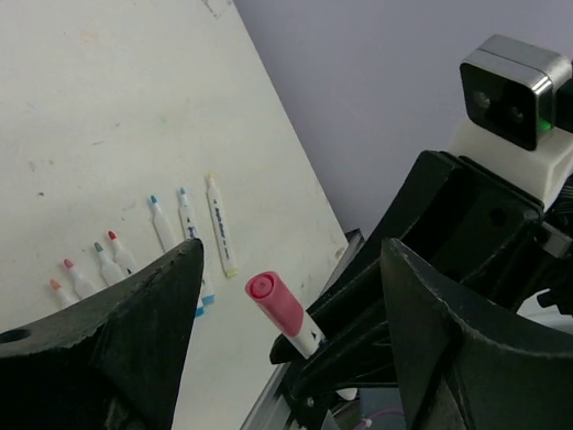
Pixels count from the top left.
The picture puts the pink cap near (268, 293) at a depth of 15 centimetres.
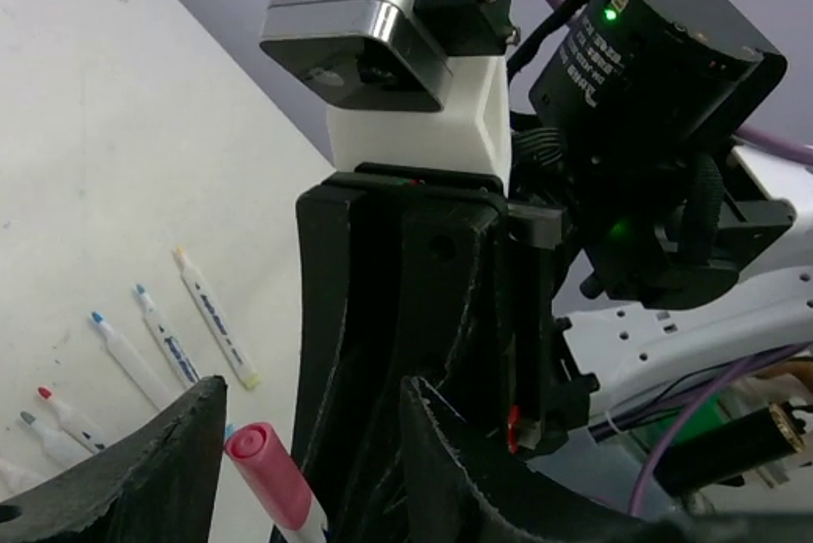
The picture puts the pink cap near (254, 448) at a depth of 14 centimetres.
